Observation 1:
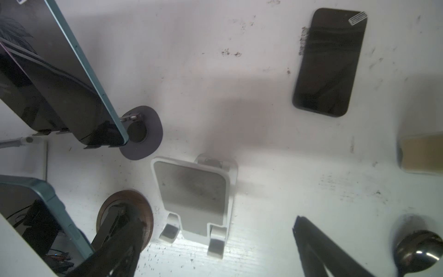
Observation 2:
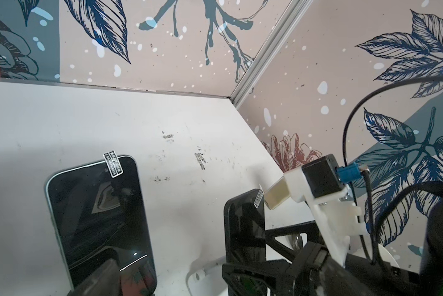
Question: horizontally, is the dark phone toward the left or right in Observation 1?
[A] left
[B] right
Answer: B

